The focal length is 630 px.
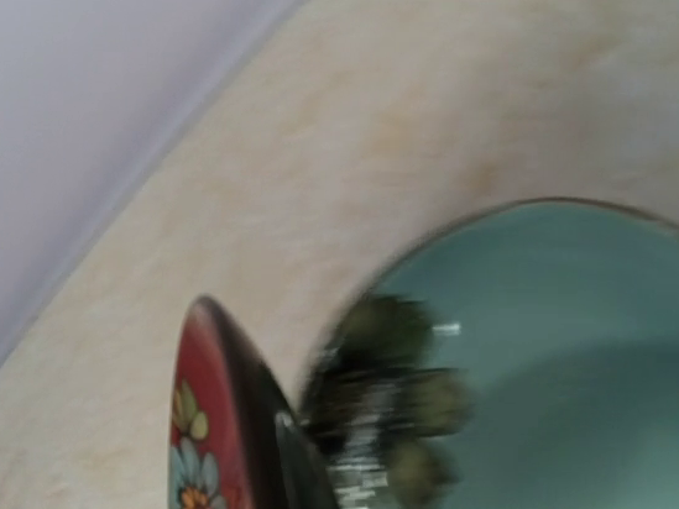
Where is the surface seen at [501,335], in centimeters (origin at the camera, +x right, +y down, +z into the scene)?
(5.8, 2.9, 22.1)

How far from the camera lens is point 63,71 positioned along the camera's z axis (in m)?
0.484

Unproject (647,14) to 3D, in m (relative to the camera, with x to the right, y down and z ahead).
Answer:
(0.144, -0.113, 0.268)

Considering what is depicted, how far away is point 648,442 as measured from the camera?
18.2 centimetres

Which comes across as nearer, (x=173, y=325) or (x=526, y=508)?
(x=526, y=508)

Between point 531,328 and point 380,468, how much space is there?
3.28 inches

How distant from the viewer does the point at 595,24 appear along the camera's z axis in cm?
28.6

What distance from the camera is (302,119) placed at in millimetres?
423

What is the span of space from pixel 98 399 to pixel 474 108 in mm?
395

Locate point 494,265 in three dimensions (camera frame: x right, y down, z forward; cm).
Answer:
(5.5, 0.4, 22.3)

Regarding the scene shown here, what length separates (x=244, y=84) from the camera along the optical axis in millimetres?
485

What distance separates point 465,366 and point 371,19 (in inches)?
10.33

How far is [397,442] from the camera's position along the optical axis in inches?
9.49

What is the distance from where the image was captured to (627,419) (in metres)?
0.188

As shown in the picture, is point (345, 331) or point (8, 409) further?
point (8, 409)

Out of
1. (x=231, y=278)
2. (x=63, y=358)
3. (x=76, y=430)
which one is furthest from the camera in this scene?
(x=63, y=358)

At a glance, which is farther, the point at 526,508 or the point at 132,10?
the point at 132,10

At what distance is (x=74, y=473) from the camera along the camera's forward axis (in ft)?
1.701

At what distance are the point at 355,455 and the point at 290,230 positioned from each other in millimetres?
182

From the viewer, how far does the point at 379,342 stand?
0.252 meters

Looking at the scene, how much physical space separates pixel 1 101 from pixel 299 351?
1.124 feet

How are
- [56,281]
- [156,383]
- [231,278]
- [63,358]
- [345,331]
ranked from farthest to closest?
1. [56,281]
2. [63,358]
3. [156,383]
4. [231,278]
5. [345,331]

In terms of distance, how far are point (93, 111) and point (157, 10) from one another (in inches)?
4.44
